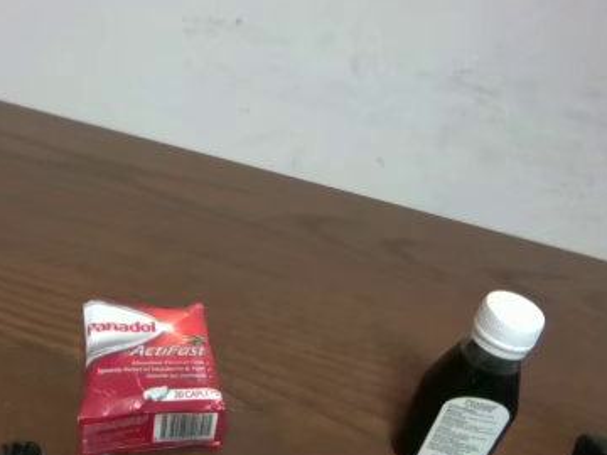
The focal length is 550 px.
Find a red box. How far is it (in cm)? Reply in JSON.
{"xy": [152, 406], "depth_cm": 26.5}
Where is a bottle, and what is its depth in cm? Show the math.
Location: (464, 405)
Edge pixels: (436, 362), (515, 414)
Size in pixels = √((515 - 436)² + (414 - 362)²) = 95 px
Actual size ≈ 4.7 cm
Depth = focal length × actual size / size in pixels = 550 × 4.7 / 95 = 27.2 cm
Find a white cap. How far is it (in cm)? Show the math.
Location: (510, 321)
Edge pixels: (478, 310), (536, 340)
Size in pixels = √((536 - 478)² + (340 - 310)²) = 65 px
Actual size ≈ 3.0 cm
Depth = focal length × actual size / size in pixels = 550 × 3.0 / 65 = 25.4 cm
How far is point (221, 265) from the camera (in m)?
0.441
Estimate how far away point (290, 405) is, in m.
0.330
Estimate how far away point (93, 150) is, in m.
0.568
